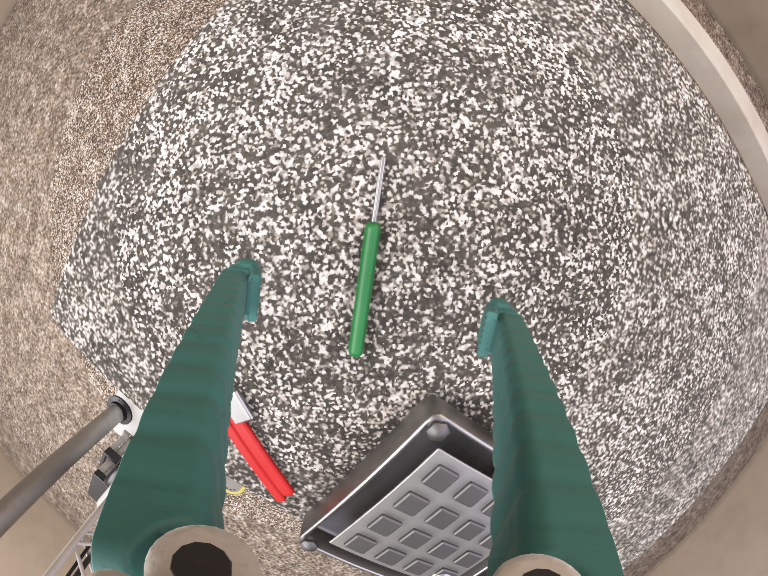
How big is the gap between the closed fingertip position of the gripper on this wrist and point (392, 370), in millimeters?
159

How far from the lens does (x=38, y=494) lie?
14.75 inches

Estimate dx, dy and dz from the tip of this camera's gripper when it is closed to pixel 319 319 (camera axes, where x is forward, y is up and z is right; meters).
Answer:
(0.116, -0.023, -0.067)

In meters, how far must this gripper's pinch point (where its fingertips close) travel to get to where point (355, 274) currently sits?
0.113

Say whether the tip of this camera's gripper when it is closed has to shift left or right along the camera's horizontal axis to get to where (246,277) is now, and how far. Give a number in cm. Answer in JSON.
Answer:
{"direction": "left", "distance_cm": 9.6}

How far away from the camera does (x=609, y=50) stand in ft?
1.171

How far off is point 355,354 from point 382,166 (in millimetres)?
218

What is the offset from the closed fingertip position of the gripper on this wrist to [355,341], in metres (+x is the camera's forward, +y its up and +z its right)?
(0.104, -0.047, -0.022)

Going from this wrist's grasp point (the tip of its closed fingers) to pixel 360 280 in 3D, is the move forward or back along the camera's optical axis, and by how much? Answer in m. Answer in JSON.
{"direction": "forward", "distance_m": 0.092}

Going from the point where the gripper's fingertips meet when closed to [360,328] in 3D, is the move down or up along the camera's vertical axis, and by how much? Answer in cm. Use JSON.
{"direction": "down", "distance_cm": 3.2}

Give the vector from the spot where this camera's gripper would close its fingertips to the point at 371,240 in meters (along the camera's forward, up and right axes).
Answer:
(0.082, 0.066, -0.003)

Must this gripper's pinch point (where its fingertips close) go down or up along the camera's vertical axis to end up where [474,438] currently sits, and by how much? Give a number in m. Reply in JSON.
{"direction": "down", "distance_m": 0.168}

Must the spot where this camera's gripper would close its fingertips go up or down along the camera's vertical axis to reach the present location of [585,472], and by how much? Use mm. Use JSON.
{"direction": "down", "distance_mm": 36}

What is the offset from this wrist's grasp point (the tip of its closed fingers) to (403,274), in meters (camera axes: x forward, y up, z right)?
(0.108, 0.030, 0.033)

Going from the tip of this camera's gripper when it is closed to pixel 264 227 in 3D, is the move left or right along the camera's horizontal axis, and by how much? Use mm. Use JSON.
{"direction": "left", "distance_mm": 129}

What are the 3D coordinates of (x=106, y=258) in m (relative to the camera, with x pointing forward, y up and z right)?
(0.394, 0.042, -0.392)

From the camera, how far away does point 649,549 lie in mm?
1667

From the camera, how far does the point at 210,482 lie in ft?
0.200
